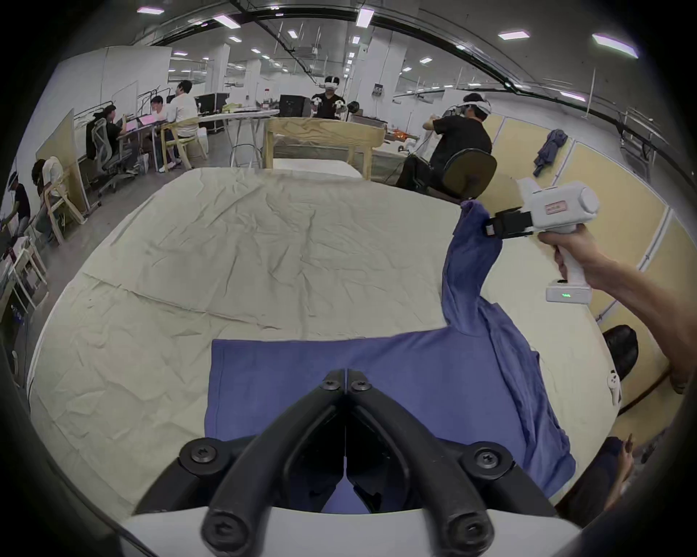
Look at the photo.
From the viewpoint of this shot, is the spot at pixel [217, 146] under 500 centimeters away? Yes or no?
Yes
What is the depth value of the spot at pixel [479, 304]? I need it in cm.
I'd estimate 40.0 centimeters.
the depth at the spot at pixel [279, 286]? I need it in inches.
The depth is 13.2 inches.
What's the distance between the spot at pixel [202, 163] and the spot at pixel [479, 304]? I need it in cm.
About 334.2 centimeters.
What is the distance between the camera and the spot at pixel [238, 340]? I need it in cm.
25.3 centimeters, roughly.
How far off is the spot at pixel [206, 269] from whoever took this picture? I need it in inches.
Maybe 12.6 inches.
